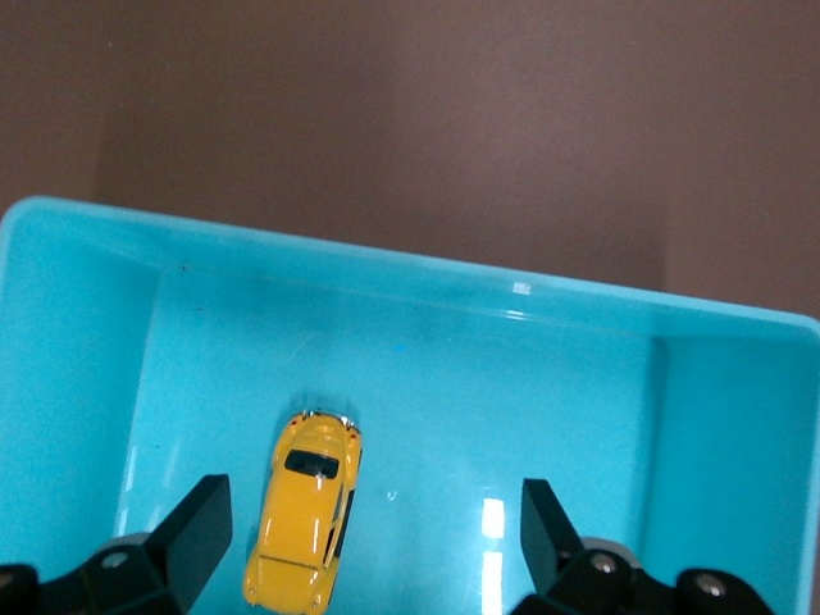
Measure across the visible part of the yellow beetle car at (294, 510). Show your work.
Physical size ≈ 4.4 cm
Edges: (264, 503), (346, 523)
Size in pixels = √((346 - 264)² + (523 - 503)²) = 84 px
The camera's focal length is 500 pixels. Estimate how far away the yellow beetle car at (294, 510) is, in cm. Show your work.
Depth = focal length × physical size / size in pixels = 500 × 4.4 / 84 = 26.2 cm
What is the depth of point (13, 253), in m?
0.185
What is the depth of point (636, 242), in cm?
28.9
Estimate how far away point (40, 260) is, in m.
0.199
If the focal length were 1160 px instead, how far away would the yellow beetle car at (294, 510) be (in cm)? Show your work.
Depth = focal length × physical size / size in pixels = 1160 × 4.4 / 84 = 60.8 cm
